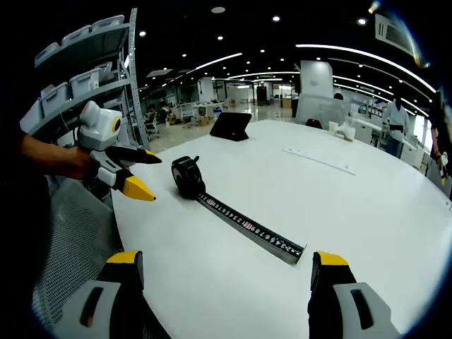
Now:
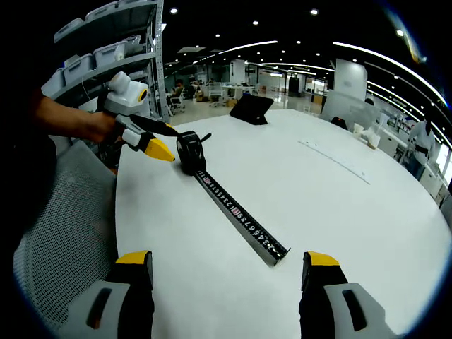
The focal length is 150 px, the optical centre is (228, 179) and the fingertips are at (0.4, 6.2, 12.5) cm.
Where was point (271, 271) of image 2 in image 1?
[292, 269]
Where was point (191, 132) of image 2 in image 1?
[185, 157]
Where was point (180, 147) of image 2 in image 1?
[178, 174]
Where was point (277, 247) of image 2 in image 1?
[294, 247]
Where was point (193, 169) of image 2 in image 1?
[194, 194]
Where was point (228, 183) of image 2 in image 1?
[230, 200]
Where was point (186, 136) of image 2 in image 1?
[182, 162]
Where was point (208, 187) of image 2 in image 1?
[214, 208]
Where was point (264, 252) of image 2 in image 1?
[284, 254]
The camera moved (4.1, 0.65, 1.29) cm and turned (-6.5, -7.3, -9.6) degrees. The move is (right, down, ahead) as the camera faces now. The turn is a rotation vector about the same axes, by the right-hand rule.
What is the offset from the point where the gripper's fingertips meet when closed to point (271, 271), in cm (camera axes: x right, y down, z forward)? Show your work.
In image 1: (292, 269)
Lens distortion: too large to triangulate
Depth by eye ≈ 16.1 cm
Right of the camera ≈ 5.6 cm
Down from the camera ≈ 11.8 cm
Offset = (right, down, depth) - fingertips = (5.6, 11.8, 16.1) - (0.4, 6.2, 12.5) = (5.2, 5.6, 3.6) cm
Between the fingers? no
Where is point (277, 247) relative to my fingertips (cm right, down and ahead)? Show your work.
In image 1: (294, 247)
Lens distortion: too large to triangulate
Depth by eye ≈ 17.4 cm
Right of the camera ≈ 6.5 cm
Down from the camera ≈ 8.9 cm
Offset = (right, down, depth) - fingertips = (6.5, 8.9, 17.4) - (0.4, 6.2, 12.5) = (6.1, 2.7, 4.9) cm
Between the fingers? no
